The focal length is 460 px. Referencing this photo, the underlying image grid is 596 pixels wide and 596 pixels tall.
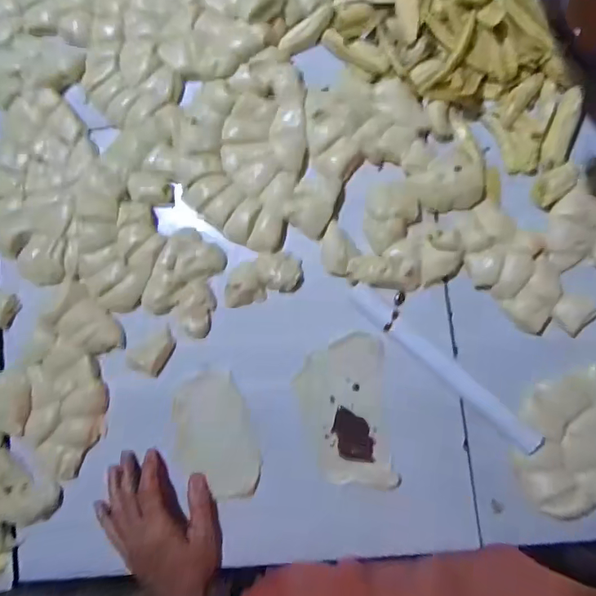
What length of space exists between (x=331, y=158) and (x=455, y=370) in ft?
0.842

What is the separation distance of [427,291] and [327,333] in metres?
0.113

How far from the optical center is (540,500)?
450mm

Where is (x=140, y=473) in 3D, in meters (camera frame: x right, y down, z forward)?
(-0.164, 0.182, 0.479)

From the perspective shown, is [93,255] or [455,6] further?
[93,255]

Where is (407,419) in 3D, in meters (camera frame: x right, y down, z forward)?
(0.114, 0.126, 0.479)

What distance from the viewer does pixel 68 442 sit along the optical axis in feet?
1.659

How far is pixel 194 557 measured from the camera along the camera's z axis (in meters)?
0.471

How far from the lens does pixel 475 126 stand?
0.479 meters

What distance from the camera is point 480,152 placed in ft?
1.561

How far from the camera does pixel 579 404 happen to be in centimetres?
45.6

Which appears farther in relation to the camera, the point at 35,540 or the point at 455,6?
the point at 35,540

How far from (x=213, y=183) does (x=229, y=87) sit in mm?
104

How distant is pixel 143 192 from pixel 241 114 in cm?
13.7

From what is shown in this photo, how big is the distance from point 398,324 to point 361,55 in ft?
0.917

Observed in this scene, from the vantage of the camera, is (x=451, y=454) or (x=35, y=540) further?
(x=35, y=540)

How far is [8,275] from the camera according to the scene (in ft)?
1.764

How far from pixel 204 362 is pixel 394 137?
0.314 m

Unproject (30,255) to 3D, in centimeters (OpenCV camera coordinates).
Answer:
(-30.4, -4.8, 52.3)

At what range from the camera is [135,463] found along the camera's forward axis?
0.483m

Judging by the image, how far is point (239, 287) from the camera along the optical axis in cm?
48.7
